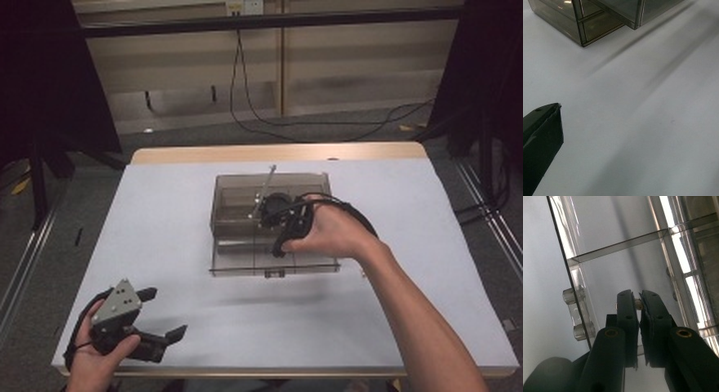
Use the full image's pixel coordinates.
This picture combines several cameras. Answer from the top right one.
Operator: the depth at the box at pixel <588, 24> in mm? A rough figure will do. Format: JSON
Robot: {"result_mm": 222}
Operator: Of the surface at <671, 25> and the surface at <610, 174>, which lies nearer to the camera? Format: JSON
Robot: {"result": "surface at <610, 174>"}
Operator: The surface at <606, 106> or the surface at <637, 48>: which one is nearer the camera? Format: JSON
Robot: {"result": "surface at <606, 106>"}
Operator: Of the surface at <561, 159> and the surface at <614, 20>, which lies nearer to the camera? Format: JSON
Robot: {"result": "surface at <561, 159>"}
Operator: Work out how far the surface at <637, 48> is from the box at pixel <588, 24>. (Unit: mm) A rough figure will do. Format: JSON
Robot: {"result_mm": 69}
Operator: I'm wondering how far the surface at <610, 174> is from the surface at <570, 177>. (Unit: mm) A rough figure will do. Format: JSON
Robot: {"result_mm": 32}
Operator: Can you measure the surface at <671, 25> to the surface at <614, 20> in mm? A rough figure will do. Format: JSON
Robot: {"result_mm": 88}
